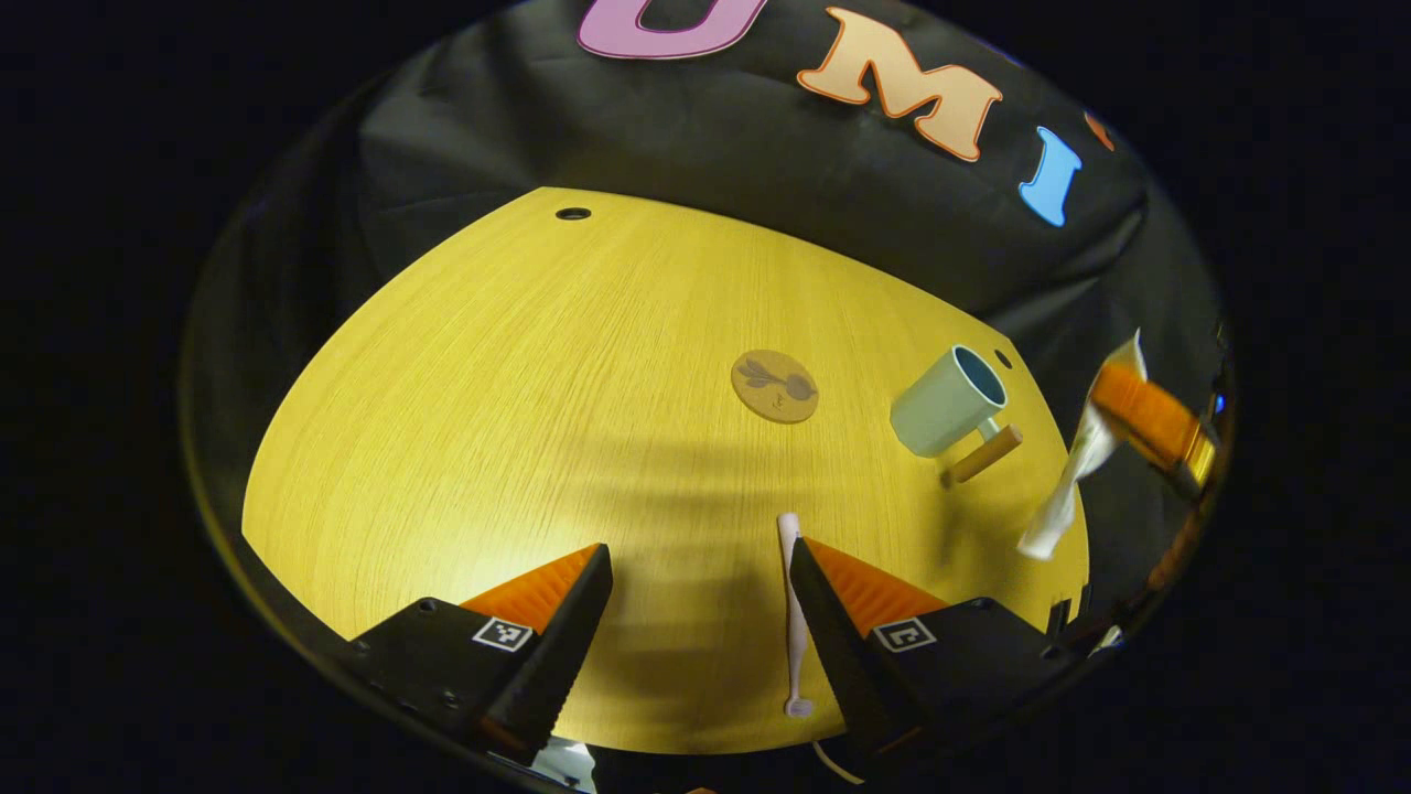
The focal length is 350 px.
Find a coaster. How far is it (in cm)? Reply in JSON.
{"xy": [775, 386], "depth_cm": 26.8}
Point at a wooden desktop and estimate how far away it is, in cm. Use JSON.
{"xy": [529, 441], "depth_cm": 18.5}
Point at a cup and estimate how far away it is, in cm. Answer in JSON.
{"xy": [948, 398], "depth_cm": 23.8}
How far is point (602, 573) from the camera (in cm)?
12.3
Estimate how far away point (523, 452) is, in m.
0.18
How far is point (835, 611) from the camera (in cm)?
8.5
